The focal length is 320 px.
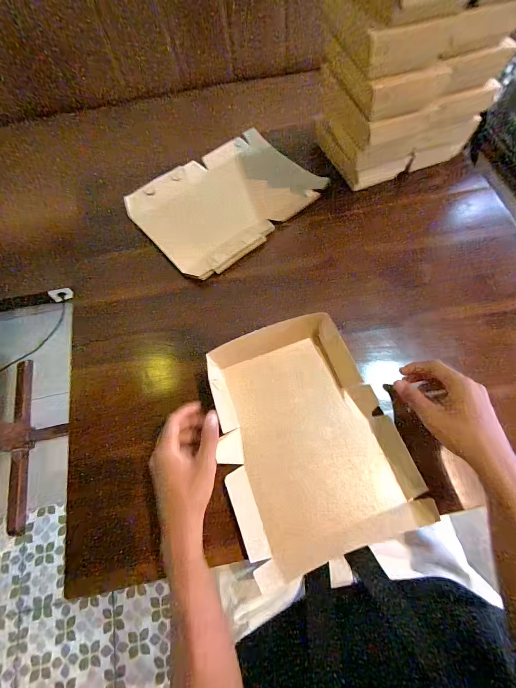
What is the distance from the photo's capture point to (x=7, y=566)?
3.487 feet

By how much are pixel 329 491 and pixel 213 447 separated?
0.182 metres

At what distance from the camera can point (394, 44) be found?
1.505 feet

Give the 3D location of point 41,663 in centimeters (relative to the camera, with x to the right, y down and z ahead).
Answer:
(-66.3, 97.9, 97.9)

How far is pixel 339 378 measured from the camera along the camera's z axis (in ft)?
1.515

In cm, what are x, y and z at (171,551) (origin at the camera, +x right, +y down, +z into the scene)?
(-9.1, 21.9, 33.6)

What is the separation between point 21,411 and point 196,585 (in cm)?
125.4

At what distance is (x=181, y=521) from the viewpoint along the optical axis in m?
0.345

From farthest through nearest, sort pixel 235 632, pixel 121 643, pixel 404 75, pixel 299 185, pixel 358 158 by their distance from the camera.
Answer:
1. pixel 121 643
2. pixel 299 185
3. pixel 358 158
4. pixel 404 75
5. pixel 235 632

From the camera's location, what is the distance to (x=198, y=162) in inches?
25.76

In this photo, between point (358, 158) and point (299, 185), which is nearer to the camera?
point (358, 158)

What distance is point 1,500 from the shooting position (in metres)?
1.106

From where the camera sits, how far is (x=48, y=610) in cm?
101.1

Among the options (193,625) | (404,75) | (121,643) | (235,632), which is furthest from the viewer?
(121,643)

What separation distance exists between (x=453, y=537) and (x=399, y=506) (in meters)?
0.132

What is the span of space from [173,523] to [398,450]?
0.291 meters

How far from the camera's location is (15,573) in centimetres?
106.1

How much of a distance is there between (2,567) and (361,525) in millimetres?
1274

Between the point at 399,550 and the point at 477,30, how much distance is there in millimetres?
679

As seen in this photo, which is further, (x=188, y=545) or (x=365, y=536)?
(x=365, y=536)

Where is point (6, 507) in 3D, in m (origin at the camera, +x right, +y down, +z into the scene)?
(-0.873, 0.567, 1.107)

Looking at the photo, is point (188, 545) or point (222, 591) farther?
point (222, 591)

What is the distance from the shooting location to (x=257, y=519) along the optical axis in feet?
1.335
